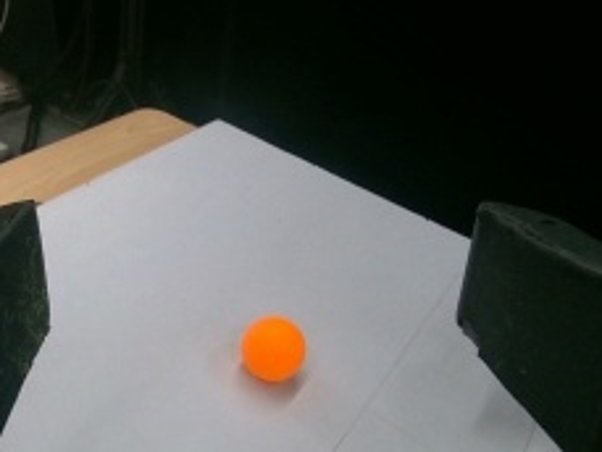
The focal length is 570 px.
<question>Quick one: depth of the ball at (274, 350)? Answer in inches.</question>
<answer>13.4 in.</answer>
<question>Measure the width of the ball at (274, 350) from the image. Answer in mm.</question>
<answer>40 mm.</answer>
